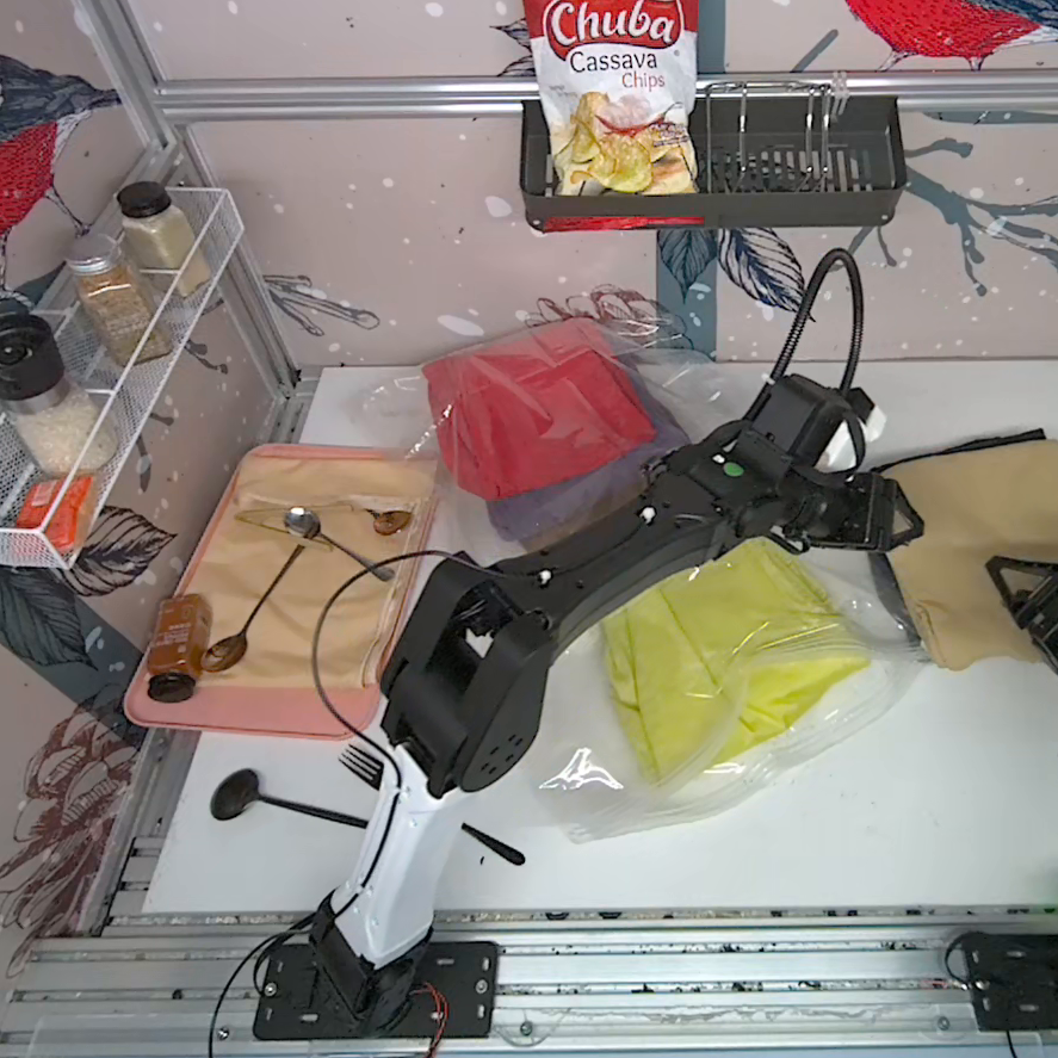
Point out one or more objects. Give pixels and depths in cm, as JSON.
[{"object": "black lid spice jar", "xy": [16, 359], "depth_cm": 64.8}, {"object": "metal spoon", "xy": [301, 520], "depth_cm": 104.6}, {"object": "brown spice jar", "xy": [117, 304], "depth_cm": 75.9}, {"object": "yellow spice jar", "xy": [159, 240], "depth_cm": 82.2}, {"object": "clear acrylic spice shelf", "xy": [42, 462], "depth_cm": 70.4}, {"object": "amber sauce bottle", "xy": [184, 623], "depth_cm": 93.2}]
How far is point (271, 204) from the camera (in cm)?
108.2
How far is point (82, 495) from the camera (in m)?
0.688
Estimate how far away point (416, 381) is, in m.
1.138
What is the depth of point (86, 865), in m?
0.845
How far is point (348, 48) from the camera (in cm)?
92.6
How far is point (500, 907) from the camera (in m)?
0.811
